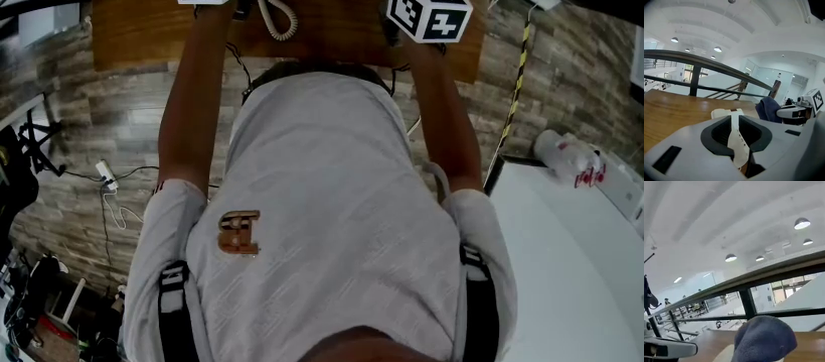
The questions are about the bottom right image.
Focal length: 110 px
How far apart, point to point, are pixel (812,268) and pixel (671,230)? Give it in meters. 5.40 m
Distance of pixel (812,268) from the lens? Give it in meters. 0.38 m
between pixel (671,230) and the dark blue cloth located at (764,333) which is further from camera pixel (671,230)
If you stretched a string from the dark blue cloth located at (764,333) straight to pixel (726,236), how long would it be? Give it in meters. 6.67 m
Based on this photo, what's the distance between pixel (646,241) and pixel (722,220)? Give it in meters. 3.35 m
